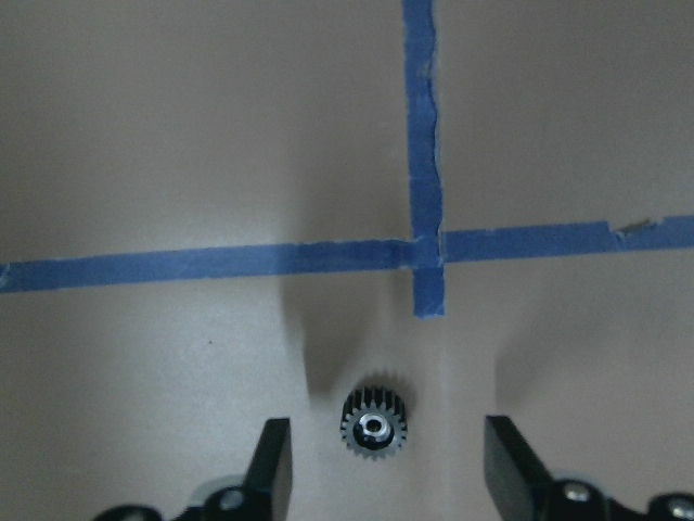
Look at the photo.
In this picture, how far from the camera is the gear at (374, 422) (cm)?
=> 16.6cm
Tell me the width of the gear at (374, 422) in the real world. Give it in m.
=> 0.021m
